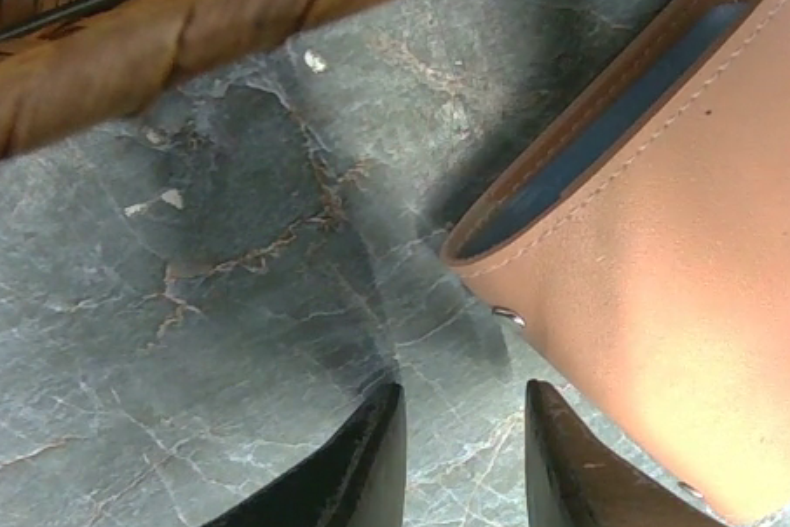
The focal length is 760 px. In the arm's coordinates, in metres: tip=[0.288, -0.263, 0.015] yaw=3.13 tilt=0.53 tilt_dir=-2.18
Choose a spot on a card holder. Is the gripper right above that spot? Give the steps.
Card holder: pixel (729, 152)
Going straight down, the gripper lands at: (454, 383)
Gap right in the picture: about 0.042 m
Gap up in the picture: about 0.050 m
Picture right, in the arm's axes = (cos(yaw), sin(yaw)) = (cos(3.13), sin(3.13)) = (-1.000, 0.012)
Picture up, in the arm's axes = (-sin(yaw), cos(yaw)) = (-0.012, -1.000)
Move = gap right * picture right + gap up * picture up = 0.042 * (-1.000, 0.012) + 0.050 * (-0.012, -1.000) = (-0.043, -0.049) m
Target = tip + move = (0.288, -0.263) + (-0.043, -0.049) = (0.245, -0.312) m
Length of the move = sqrt((-0.043)^2 + (-0.049)^2) = 0.065 m
Lined up (within 0.02 m)? 0.065 >= 0.02, so no
